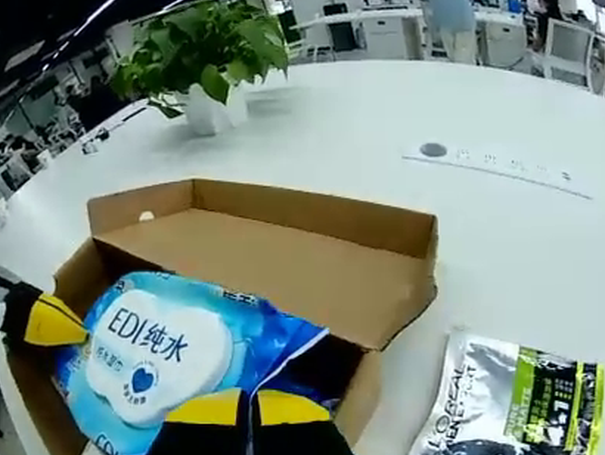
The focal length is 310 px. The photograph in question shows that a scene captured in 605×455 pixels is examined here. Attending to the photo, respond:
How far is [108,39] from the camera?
4.50 metres

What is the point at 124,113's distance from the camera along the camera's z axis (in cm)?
131.7

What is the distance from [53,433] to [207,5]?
0.65 m

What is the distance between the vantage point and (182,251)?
0.24 metres

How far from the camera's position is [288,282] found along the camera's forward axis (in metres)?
0.20

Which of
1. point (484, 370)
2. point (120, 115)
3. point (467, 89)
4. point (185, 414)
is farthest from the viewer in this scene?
point (120, 115)

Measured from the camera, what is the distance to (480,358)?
0.634 ft

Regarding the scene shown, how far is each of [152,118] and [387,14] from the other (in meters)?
2.66

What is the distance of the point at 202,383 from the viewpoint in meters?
0.12

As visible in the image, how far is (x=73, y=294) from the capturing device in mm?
249

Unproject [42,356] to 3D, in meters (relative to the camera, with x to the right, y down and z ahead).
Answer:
(-0.260, 0.130, 0.213)

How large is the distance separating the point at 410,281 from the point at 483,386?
9.9cm

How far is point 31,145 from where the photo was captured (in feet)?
12.00

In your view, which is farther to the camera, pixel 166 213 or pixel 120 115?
pixel 120 115

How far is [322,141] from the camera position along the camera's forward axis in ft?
1.64

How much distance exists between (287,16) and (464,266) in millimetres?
5879

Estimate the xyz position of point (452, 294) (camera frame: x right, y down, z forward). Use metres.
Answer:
(0.131, 0.054, 0.243)

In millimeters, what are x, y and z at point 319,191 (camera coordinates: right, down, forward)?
(22, -46, 394)

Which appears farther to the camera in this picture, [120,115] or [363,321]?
[120,115]

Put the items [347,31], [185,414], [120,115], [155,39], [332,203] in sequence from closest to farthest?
[185,414] → [332,203] → [155,39] → [120,115] → [347,31]

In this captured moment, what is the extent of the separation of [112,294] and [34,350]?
0.505 ft

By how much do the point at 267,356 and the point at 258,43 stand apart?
574 mm
